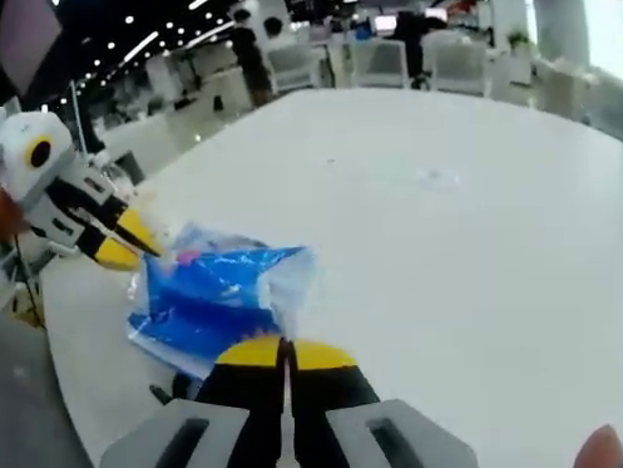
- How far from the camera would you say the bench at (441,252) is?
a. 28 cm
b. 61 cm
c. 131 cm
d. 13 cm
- a
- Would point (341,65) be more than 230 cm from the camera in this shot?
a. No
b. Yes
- b
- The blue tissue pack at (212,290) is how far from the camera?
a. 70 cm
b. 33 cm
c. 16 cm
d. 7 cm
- c
